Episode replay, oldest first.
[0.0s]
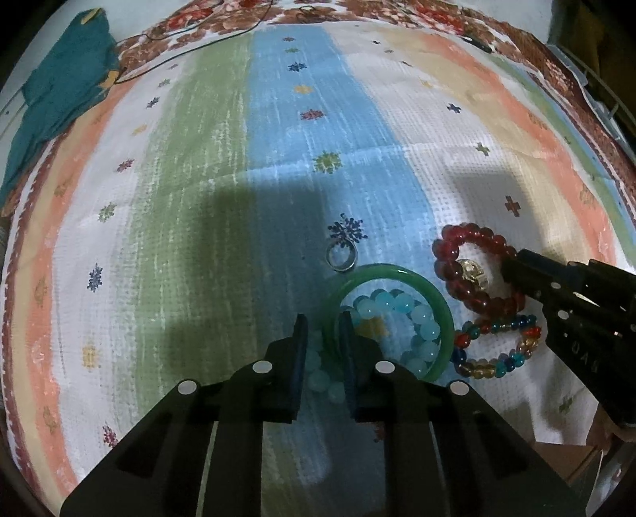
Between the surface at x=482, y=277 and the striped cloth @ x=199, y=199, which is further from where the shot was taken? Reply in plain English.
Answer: The striped cloth @ x=199, y=199 is deeper.
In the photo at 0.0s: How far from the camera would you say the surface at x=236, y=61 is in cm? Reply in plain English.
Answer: About 24.0 centimeters.
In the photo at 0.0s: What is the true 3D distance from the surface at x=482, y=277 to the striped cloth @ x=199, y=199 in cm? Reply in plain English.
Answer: Around 19.9 centimeters.
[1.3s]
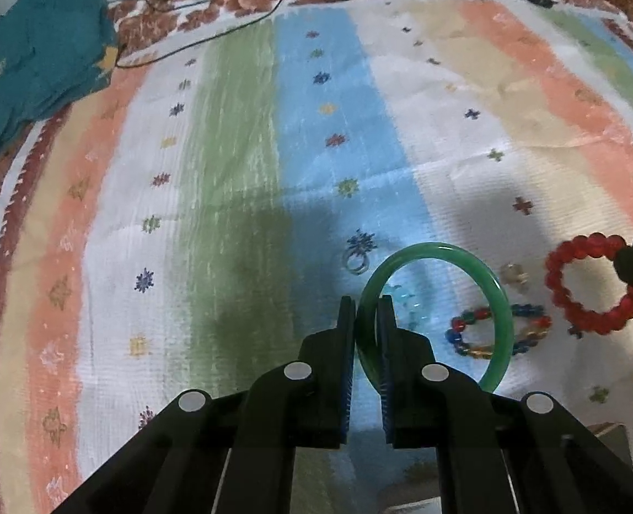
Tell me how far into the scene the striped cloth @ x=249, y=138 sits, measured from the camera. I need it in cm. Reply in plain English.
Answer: 33.8 centimeters.
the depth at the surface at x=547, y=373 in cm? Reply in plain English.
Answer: It's 19.1 centimeters away.
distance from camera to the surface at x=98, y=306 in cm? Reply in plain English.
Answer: I'd say 26.9 centimeters.
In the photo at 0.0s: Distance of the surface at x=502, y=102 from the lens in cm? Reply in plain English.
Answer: Roughly 21.8 centimeters.
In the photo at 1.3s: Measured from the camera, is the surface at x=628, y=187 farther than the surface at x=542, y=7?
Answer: No
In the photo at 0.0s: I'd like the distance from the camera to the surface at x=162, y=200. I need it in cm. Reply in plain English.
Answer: That's 15.5 centimeters.
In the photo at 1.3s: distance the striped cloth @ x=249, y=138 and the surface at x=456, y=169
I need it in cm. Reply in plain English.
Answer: My estimate is 21.2 centimeters.
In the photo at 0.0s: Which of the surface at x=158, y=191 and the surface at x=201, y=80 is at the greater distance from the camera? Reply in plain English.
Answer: The farther one is the surface at x=201, y=80.
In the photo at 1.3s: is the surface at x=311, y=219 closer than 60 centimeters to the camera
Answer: Yes
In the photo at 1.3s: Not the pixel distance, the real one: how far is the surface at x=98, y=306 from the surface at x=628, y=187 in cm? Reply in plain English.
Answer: 54.4 centimeters or so.
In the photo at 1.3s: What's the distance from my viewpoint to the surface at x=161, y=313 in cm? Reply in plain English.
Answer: Looks like 25.7 centimeters.
